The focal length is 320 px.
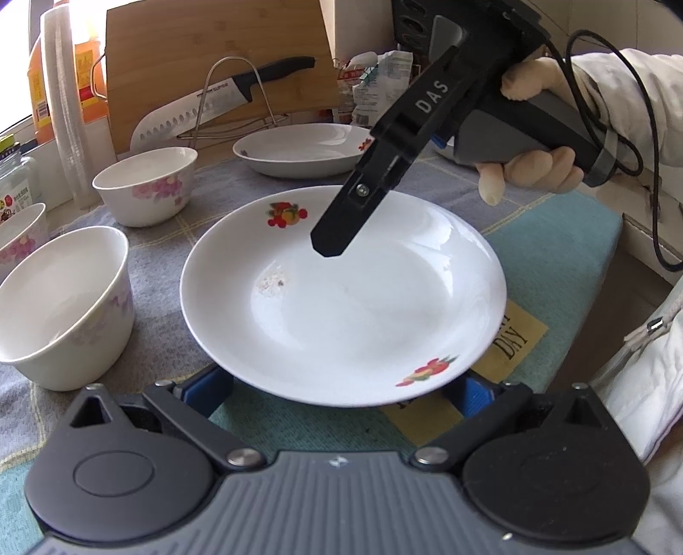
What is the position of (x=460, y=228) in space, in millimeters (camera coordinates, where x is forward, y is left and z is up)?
(180, -70, 29)

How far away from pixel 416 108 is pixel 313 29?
46.8 cm

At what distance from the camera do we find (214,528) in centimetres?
3.9

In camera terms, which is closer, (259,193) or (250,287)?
(250,287)

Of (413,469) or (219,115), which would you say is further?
(219,115)

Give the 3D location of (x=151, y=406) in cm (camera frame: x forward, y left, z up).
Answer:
(7.5, 5.5, -3.7)

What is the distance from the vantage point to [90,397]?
69 mm

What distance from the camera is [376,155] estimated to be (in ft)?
0.39

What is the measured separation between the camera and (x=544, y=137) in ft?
0.49

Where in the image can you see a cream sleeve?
[633,88]

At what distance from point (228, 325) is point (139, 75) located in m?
0.41

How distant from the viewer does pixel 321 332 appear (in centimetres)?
15.5

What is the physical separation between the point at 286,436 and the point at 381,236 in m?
0.14

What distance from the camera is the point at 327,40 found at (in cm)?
42.8

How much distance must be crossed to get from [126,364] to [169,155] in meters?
0.24

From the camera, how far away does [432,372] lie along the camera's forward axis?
0.12 m

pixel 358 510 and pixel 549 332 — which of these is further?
pixel 549 332

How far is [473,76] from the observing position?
112mm
